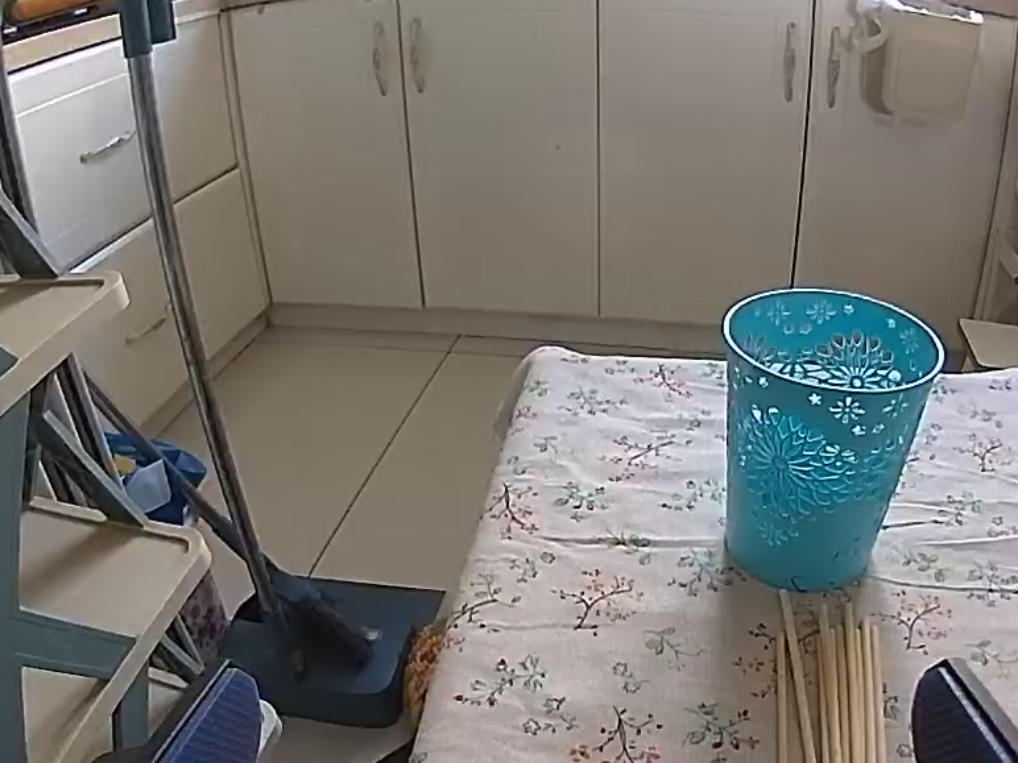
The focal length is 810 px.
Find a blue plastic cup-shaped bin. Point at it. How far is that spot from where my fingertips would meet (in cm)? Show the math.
Where the fingertips would meet: pixel (580, 649), depth ≈ 13.1 cm
Blue plastic cup-shaped bin: pixel (787, 489), depth ≈ 45.5 cm
Forward = object depth - fingertip depth = 45.5 - 13.1 = 32.4 cm
Right of the fingertips ≈ 11.9 cm
Down from the fingertips ≈ -0.6 cm
Distance = √(forward² + right² + down²) = √(32.4² + 11.9² + (-0.6)²) = 34.5 cm
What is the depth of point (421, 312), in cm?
167.3
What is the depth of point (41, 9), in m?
0.383
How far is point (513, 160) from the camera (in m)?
1.447
